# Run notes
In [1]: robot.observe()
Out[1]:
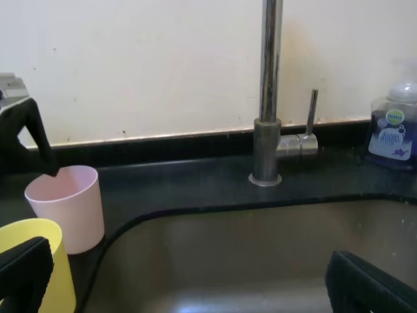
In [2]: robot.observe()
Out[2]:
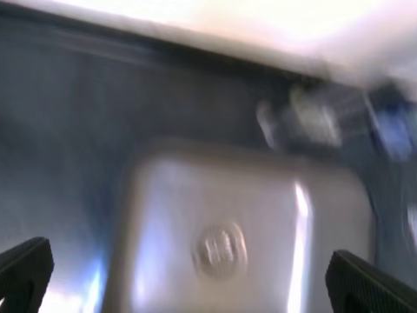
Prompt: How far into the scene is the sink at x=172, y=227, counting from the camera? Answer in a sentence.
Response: The camera is 41 centimeters from the sink at x=172, y=227.

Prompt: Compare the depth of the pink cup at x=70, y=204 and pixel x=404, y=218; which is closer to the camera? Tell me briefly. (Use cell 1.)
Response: The pink cup at x=70, y=204, I think.

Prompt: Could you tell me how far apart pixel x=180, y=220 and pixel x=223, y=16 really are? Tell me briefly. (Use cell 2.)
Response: About 29 centimeters apart.

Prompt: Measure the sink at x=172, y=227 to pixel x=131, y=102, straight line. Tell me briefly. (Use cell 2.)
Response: Looks like 19 centimeters.

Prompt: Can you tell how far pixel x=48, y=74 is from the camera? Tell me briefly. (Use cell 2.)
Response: 39 centimeters or so.

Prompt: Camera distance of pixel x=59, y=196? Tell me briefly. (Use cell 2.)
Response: 38 centimeters or so.

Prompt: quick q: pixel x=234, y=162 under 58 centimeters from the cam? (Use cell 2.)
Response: Yep.

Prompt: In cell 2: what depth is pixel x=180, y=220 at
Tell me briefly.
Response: Looks like 42 centimeters.

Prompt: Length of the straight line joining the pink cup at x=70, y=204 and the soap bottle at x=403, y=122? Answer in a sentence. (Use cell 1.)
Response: My estimate is 45 centimeters.

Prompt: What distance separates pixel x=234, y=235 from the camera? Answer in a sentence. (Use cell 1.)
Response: The camera is 39 centimeters from pixel x=234, y=235.

